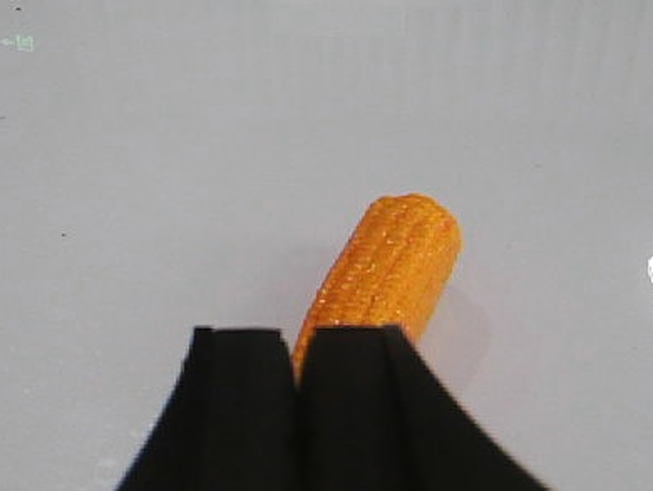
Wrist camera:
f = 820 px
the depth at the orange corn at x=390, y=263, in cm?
34.2 cm

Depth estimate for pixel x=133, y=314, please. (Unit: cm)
38.0 cm

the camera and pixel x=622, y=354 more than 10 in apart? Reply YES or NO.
YES

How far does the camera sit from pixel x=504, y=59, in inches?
24.1 in

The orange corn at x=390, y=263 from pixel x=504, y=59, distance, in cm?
32.3 cm

